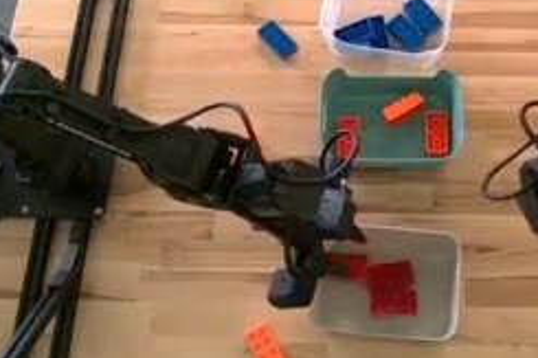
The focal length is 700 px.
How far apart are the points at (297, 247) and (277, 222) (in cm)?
5.3
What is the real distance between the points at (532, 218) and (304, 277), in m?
0.265
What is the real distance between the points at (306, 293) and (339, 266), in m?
0.074
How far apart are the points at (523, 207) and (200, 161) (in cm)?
36.3
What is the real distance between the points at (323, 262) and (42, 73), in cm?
36.7
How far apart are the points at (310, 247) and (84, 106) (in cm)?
29.8
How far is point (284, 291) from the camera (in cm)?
77.6
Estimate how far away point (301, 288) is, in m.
0.768
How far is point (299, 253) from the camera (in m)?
0.808
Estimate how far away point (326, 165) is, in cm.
86.2
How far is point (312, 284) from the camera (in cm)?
77.8
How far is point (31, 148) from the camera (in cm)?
84.2
